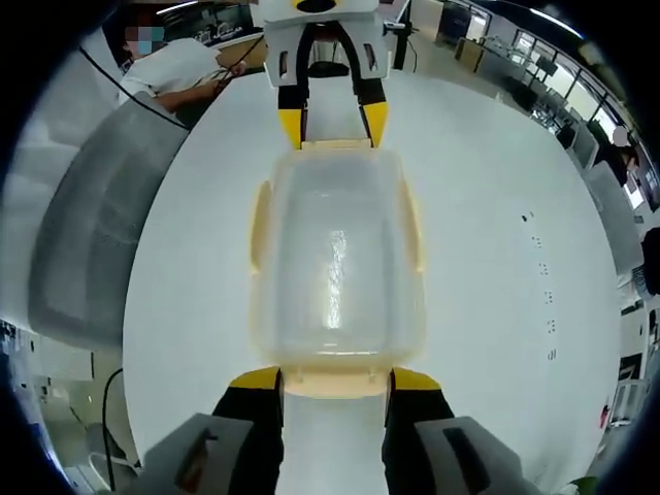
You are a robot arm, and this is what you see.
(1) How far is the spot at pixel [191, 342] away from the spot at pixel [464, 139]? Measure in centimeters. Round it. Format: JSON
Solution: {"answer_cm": 50}
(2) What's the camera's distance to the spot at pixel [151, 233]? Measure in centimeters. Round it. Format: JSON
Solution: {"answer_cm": 23}
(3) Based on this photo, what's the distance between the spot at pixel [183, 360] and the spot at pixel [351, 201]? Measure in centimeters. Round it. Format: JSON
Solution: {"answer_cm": 25}
